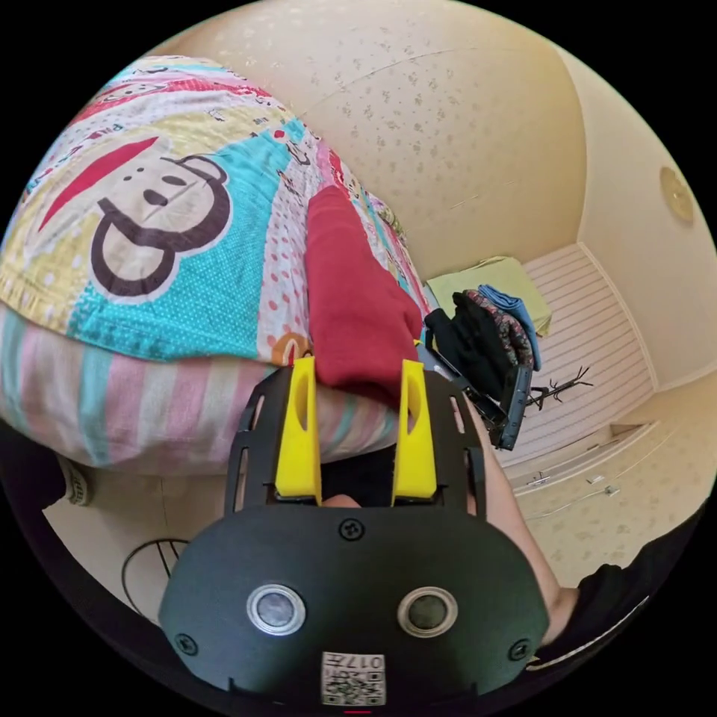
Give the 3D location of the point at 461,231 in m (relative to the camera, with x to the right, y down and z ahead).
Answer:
(1.058, -1.440, 1.824)

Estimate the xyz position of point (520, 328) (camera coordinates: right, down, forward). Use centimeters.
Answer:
(49.6, -12.1, 54.5)

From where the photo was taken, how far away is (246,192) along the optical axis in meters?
0.187

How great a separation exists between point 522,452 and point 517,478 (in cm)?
37.2

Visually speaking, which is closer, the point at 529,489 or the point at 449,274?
the point at 529,489

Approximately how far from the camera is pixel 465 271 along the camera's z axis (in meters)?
2.290

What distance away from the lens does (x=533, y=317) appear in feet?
6.199

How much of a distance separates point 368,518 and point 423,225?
2.298 meters

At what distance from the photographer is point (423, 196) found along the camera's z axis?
1463 mm

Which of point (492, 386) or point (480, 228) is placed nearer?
point (492, 386)

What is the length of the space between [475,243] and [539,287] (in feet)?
3.810

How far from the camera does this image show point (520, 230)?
1756 mm

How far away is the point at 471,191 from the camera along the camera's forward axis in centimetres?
139.2

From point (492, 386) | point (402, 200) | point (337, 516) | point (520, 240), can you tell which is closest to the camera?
point (337, 516)

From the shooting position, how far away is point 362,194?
1167mm

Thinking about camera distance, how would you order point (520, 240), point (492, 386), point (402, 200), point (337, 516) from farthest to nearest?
point (520, 240), point (402, 200), point (492, 386), point (337, 516)

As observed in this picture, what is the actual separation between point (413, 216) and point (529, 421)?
274.7 cm

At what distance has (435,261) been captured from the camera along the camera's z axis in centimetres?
217.1

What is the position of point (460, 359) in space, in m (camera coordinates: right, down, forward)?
(0.324, -0.027, 0.648)

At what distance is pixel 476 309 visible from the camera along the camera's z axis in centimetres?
64.9

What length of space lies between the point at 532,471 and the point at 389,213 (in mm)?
3138

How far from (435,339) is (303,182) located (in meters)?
0.702

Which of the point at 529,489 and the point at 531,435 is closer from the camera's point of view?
the point at 529,489
